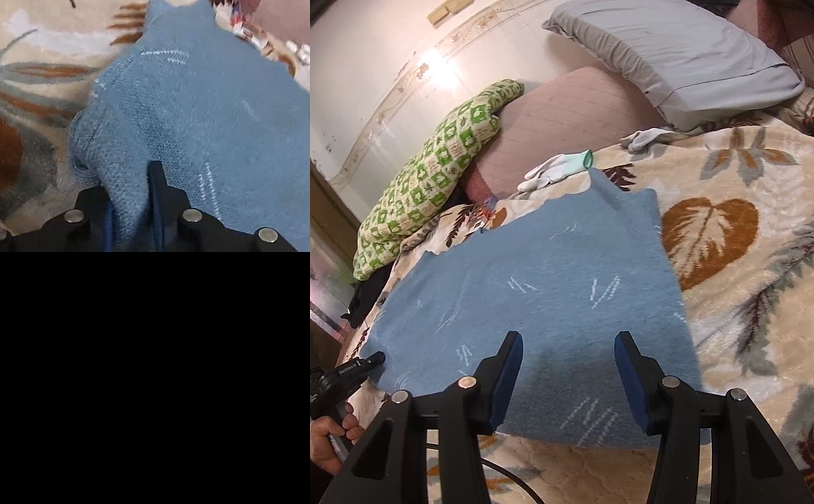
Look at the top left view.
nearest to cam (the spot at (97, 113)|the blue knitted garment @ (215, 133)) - The spot at (97, 113)
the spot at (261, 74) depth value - 25.2 centimeters
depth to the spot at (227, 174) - 15.3 centimeters
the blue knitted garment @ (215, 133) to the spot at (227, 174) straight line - 2.8 centimeters
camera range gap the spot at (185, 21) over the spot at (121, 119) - 8.7 centimeters
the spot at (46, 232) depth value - 6.8 centimeters
